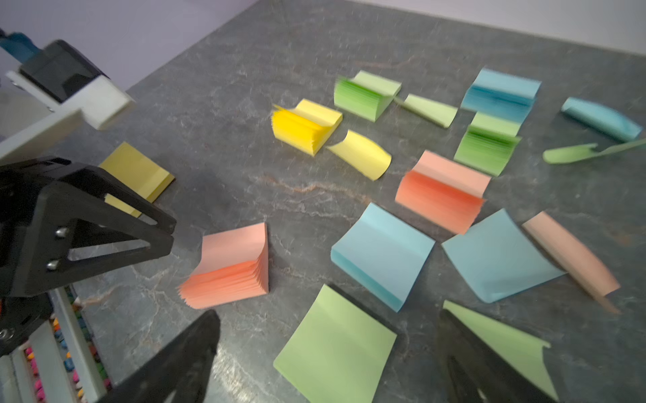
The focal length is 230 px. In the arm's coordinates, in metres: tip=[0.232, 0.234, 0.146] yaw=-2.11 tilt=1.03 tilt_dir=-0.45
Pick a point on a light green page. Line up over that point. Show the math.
Light green page: pixel (516, 346)
Spot straight below the gripper: (347, 336)
Offset right in the picture ≈ 0.140 m
Offset up in the picture ≈ -0.007 m
Picture right, in the arm's axes = (cos(yaw), sin(yaw)) = (cos(-2.11), sin(-2.11)) = (-0.513, -0.858)
Picture up, in the arm's axes = (-sin(yaw), cos(yaw)) = (0.858, -0.513)
Move = offset right × picture right + offset up × picture up = 0.140 × (-0.513, -0.858) + (-0.007) × (0.858, -0.513) = (-0.078, -0.117) m
Target = tip + move = (0.232, 0.234) + (-0.078, -0.117) = (0.154, 0.117) m
Length of the move = √((-0.078)² + (-0.117)²) = 0.141 m
Already lined up (within 0.02 m)? 0.141 ≥ 0.02, so no
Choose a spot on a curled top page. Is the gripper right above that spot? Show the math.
Curled top page: pixel (586, 109)
Spot straight below the gripper: (347, 336)
Offset right in the picture ≈ 0.310 m
Offset up in the picture ≈ 0.228 m
Picture right, in the arm's axes = (cos(yaw), sin(yaw)) = (cos(-2.11), sin(-2.11)) = (-0.513, -0.858)
Picture up, in the arm's axes = (-sin(yaw), cos(yaw)) = (0.858, -0.513)
Move = offset right × picture right + offset up × picture up = 0.310 × (-0.513, -0.858) + 0.228 × (0.858, -0.513) = (0.037, -0.383) m
Target = tip + move = (0.232, 0.234) + (0.037, -0.383) = (0.269, -0.149) m
Length of the move = √(0.037² + (-0.383)²) = 0.385 m
Lined up (within 0.02 m)? 0.385 ≥ 0.02, so no
